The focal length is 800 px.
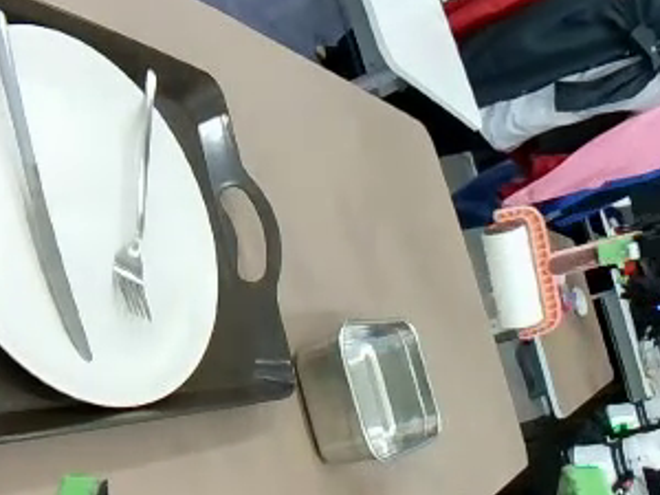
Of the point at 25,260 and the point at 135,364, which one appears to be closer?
the point at 25,260

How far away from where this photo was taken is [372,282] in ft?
2.98

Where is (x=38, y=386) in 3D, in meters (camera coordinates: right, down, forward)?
(-0.165, 0.078, 0.428)

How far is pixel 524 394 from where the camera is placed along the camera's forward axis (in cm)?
209.6

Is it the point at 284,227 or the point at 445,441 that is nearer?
the point at 284,227

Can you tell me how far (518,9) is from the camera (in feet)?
6.64

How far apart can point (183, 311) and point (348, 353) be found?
188 millimetres

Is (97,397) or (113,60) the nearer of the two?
(97,397)

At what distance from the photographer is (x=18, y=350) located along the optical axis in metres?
0.40

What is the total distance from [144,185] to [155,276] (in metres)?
0.07

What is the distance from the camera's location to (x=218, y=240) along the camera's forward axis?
2.097 ft

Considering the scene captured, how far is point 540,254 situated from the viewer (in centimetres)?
77.5

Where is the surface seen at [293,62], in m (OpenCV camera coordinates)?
(-0.042, -0.216, 0.918)

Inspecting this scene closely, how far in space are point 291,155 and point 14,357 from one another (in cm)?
47.9

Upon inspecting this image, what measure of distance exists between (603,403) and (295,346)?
240.8cm

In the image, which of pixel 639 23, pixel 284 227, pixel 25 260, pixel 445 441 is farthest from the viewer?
pixel 639 23

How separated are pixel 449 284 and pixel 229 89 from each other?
52.5 centimetres

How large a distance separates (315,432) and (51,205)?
31.6 cm

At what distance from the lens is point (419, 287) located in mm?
1040

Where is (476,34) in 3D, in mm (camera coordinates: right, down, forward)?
(389, -569, 2056)

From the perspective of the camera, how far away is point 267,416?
2.075ft

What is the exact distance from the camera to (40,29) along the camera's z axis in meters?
0.49

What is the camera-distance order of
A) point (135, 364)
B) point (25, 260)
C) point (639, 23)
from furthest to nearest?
1. point (639, 23)
2. point (135, 364)
3. point (25, 260)
